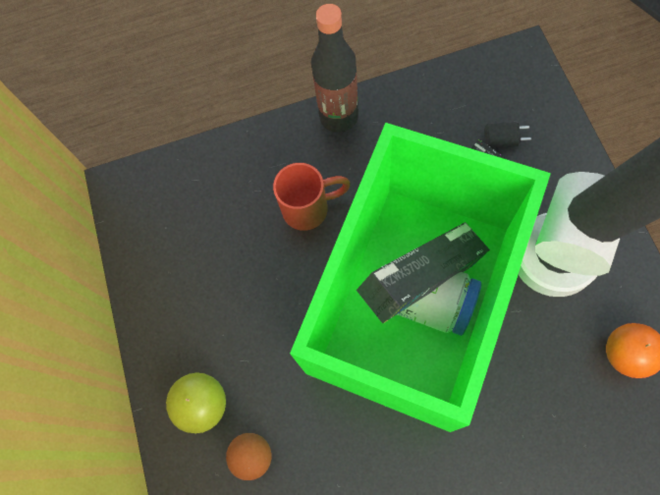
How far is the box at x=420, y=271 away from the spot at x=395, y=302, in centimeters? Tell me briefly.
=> 6.5 cm
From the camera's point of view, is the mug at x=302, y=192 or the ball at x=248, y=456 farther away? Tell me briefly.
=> The mug is more distant.
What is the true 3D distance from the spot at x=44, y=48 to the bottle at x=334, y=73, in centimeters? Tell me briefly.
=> 156.9 cm
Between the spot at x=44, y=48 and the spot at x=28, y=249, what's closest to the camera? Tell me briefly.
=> The spot at x=28, y=249.
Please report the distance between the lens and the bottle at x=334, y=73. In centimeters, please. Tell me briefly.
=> 81.3 cm, roughly.
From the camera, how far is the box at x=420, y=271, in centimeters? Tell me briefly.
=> Around 73.4 cm.
